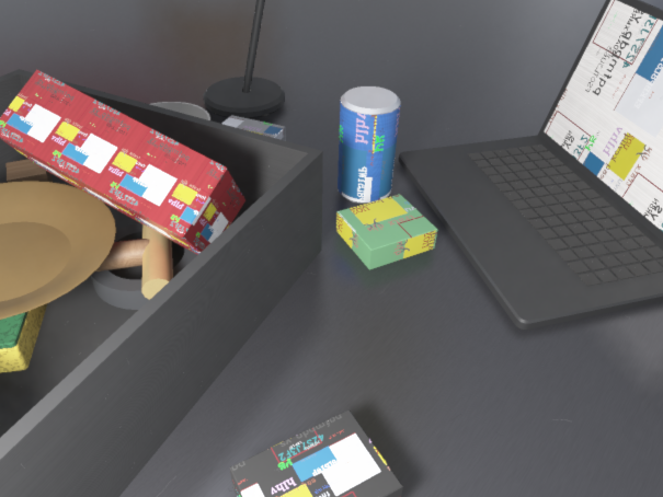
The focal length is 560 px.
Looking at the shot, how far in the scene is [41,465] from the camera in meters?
0.308

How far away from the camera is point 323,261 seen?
1.929 feet

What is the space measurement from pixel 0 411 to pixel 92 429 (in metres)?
0.149

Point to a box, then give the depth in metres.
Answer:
[121,162], 0.463 metres

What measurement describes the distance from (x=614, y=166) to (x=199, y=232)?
496 millimetres

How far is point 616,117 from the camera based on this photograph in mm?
668

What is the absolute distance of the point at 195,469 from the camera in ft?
1.330

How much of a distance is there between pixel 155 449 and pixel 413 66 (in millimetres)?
812

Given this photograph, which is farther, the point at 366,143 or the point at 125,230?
the point at 366,143

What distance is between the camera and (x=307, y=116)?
84.6 cm

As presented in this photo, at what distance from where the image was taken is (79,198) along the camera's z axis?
21.23 inches

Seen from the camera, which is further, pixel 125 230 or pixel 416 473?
pixel 125 230

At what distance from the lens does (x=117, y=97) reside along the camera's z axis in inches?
23.82

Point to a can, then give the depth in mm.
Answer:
[367,143], 615 mm

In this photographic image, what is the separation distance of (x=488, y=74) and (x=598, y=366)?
0.645 meters

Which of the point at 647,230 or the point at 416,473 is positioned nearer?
the point at 416,473

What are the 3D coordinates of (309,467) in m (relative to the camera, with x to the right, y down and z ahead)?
(-0.015, 0.147, 0.376)

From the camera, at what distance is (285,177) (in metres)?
0.488

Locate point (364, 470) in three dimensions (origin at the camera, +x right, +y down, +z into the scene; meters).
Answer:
(0.022, 0.149, 0.375)
